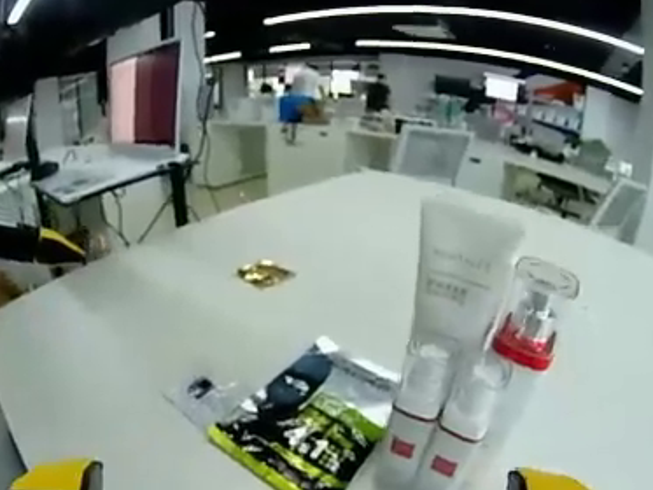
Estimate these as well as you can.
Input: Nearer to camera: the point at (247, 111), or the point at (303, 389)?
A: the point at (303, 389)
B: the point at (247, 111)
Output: A
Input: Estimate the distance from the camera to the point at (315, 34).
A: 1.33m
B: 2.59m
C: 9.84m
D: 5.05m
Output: D
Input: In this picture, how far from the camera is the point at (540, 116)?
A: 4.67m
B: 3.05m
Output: A
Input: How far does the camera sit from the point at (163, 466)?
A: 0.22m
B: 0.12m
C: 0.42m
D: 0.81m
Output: A
